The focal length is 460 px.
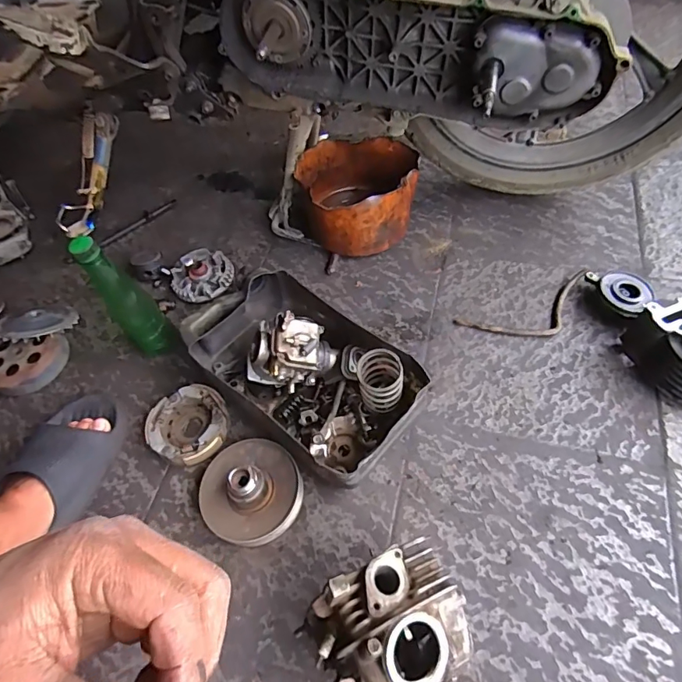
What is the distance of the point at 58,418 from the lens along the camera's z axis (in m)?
0.649

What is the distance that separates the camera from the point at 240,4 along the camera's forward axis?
1.924 feet

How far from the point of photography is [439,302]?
0.708m

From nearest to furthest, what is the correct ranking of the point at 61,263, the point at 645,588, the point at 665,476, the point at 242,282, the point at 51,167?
the point at 645,588 → the point at 665,476 → the point at 242,282 → the point at 61,263 → the point at 51,167

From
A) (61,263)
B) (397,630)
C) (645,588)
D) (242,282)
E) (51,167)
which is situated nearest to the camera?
(397,630)

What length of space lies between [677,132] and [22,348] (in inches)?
39.35

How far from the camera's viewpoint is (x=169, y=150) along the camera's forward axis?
1.052m

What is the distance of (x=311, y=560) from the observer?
1.760 feet

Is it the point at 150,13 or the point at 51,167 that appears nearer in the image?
the point at 150,13

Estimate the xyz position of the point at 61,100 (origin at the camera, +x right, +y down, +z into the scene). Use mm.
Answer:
(-467, -400, 773)

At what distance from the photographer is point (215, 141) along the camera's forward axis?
3.427 ft

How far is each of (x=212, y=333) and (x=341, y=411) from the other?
202mm

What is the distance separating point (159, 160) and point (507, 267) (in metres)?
0.788

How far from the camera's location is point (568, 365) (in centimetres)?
63.1

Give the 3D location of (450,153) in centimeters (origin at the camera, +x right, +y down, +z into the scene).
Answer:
(17.5, -30.2, 73.9)

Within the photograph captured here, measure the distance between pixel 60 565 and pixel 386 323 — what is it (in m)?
0.562

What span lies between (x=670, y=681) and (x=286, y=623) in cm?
38.0

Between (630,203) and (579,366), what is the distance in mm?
345

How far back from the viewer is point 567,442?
0.577 metres

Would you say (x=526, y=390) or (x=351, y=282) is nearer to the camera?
(x=526, y=390)

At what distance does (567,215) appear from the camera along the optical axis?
77.7 cm

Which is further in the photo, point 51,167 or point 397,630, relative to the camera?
point 51,167

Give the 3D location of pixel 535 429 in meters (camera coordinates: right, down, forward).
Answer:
(0.248, 0.112, 0.590)
